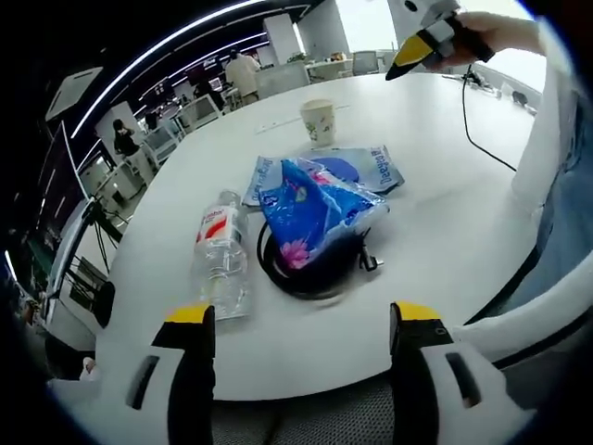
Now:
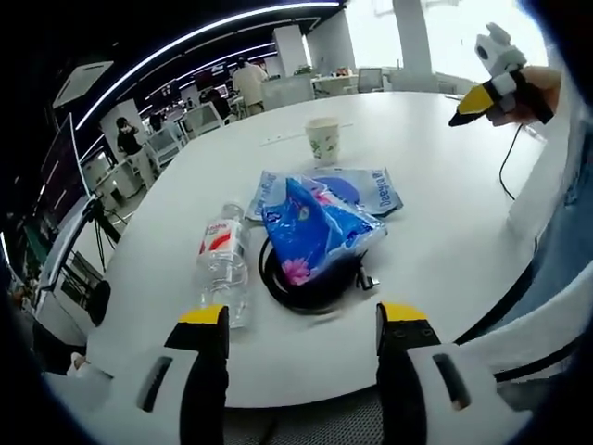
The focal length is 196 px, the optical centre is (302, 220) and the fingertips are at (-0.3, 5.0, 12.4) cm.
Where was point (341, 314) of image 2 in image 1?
[344, 298]
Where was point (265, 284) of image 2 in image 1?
[264, 270]
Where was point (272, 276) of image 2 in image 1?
[272, 262]
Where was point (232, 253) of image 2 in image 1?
[228, 240]
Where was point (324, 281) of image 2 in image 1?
[325, 263]
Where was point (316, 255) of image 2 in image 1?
[315, 236]
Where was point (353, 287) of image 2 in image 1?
[356, 269]
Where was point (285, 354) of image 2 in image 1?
[288, 342]
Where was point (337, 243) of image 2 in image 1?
[336, 221]
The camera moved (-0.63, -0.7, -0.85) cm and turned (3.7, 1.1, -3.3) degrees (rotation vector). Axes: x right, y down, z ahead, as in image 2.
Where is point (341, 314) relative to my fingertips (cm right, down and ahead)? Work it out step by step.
Match in image 1: (344, 298)
Lens distortion: small
Without the rotation = (344, 298) rotated by (-3.7, -1.1, 3.3) degrees = (336, 315)
Parallax in x = 336 - 341 = -5 px, too small to triangulate
Depth ≈ 16.8 cm
Right of the camera ≈ 3.7 cm
Down from the camera ≈ 9.0 cm
From the fingertips = (right, down, depth) - fingertips = (3.7, 9.0, 16.8) - (-0.3, 5.0, 12.4) = (4.0, 4.0, 4.4) cm
Between the fingers? no
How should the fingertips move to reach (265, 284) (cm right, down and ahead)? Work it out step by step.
Match in image 1: (264, 270)
Lens distortion: small
Without the rotation = (264, 270) rotated by (-3.7, -1.1, 3.3) degrees = (256, 282)
Parallax in x = 256 - 265 = -9 px, too small to triangulate
Depth ≈ 20.0 cm
Right of the camera ≈ -4.0 cm
Down from the camera ≈ 6.9 cm
From the fingertips = (right, down, depth) - fingertips = (-4.0, 6.9, 20.0) - (-0.3, 5.0, 12.4) = (-3.7, 1.9, 7.6) cm
Between the fingers? no
